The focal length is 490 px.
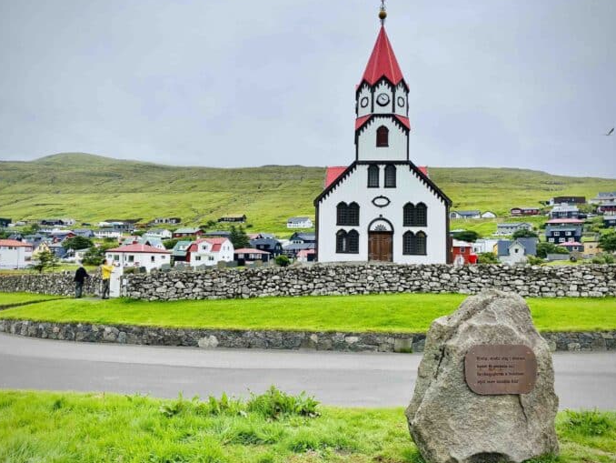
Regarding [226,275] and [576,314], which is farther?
[226,275]

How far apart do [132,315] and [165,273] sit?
432 cm

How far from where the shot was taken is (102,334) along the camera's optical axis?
18.6 metres

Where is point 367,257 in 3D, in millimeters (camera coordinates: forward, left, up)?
(39123, -4741, -2096)

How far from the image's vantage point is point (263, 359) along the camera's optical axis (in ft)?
47.3

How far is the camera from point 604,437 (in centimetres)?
706

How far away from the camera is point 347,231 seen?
130 ft

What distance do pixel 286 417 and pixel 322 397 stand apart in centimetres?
214

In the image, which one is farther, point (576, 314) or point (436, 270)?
point (436, 270)

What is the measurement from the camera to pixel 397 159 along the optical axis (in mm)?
39713

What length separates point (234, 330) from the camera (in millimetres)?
16995

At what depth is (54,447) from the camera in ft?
20.0

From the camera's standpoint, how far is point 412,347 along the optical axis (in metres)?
15.9

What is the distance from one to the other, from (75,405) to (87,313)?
14635 millimetres

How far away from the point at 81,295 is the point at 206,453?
24999mm

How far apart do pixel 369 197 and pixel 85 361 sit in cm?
2852

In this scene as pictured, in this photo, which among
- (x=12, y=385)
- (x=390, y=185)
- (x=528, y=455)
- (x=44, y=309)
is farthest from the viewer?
(x=390, y=185)

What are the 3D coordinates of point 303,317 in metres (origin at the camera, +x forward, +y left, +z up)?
(19.21, 0.16, -3.37)

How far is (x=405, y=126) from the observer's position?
40.2 metres

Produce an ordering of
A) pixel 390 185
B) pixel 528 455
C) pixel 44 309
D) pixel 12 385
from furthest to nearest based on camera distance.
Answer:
pixel 390 185 → pixel 44 309 → pixel 12 385 → pixel 528 455

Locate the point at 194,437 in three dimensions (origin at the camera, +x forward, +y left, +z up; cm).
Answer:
(665, 153, -277)

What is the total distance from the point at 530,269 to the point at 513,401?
2046cm

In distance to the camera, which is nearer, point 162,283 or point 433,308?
point 433,308
